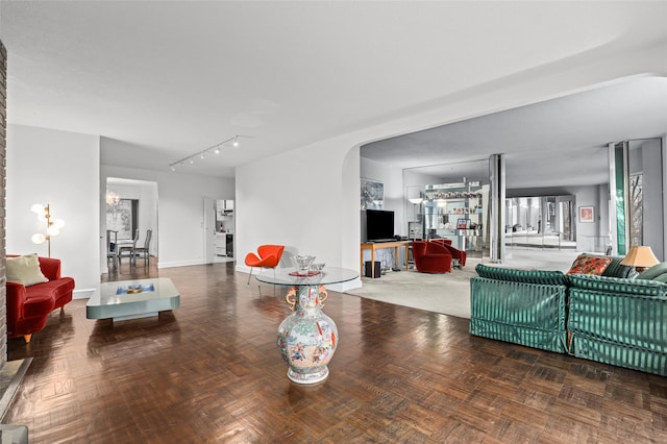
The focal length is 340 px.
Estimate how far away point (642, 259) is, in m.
3.26
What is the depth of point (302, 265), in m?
2.97
